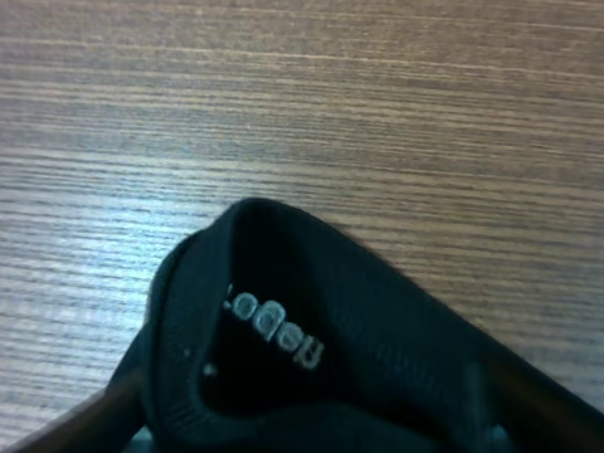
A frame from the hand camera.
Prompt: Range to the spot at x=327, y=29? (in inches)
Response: I'd say 5.0 inches.

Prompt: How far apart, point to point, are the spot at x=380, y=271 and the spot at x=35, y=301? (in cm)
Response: About 10.0 centimetres apart.

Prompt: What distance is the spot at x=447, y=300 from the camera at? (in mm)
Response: 109 millimetres.

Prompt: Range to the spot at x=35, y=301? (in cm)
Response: It's 12.3 centimetres away.

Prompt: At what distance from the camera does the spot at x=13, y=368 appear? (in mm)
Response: Roughly 120 millimetres from the viewpoint.

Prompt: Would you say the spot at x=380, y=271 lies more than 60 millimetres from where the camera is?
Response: Yes.

